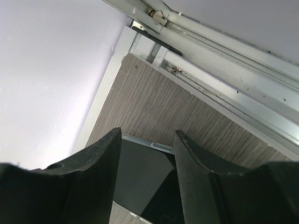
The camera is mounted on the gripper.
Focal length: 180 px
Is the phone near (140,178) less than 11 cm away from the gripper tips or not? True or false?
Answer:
True
